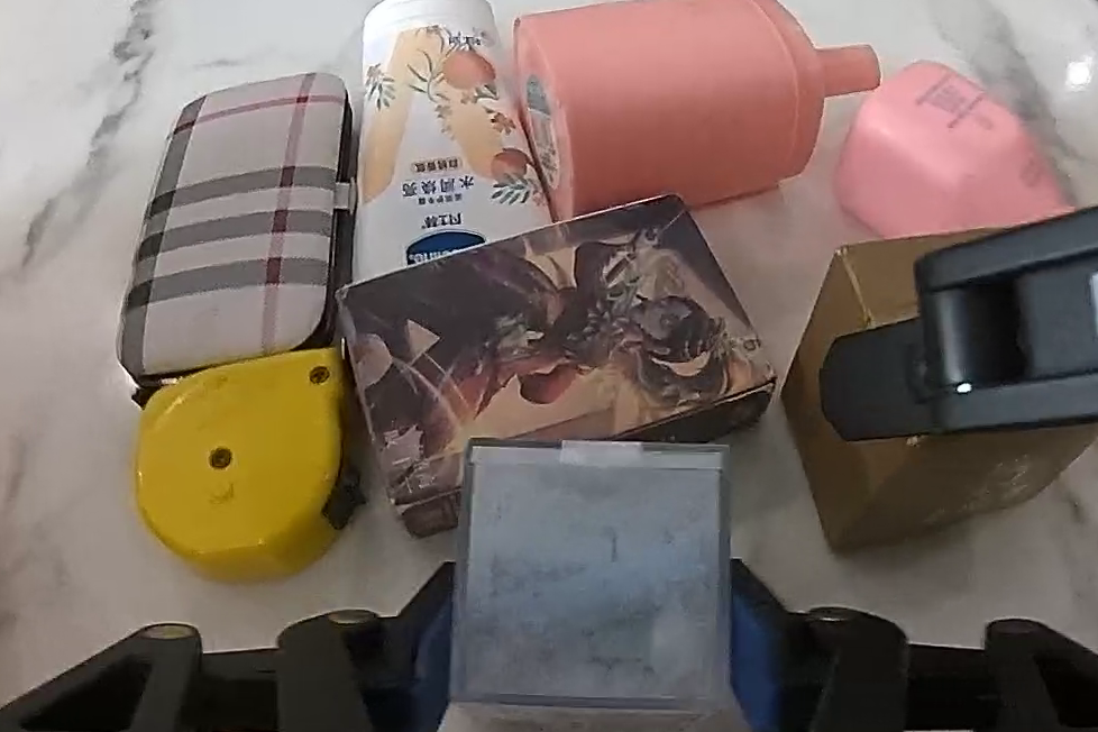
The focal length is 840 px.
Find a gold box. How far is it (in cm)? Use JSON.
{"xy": [926, 484], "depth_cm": 15.0}
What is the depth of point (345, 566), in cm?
17.8
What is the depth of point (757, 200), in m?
0.233
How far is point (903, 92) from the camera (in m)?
0.201
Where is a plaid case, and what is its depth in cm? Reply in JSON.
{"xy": [243, 238], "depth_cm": 19.9}
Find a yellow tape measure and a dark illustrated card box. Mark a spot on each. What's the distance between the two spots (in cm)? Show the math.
Yellow tape measure: pixel (243, 463), depth ≈ 17.0 cm
Dark illustrated card box: pixel (556, 338), depth ≈ 18.0 cm
Offset across the image ≈ 7.3 cm
Depth offset = 18.0 - 17.0 = 1.0 cm
Total distance = √(offset across the image² + depth offset²) = √(7.3² + 1.0²) = 7.4 cm
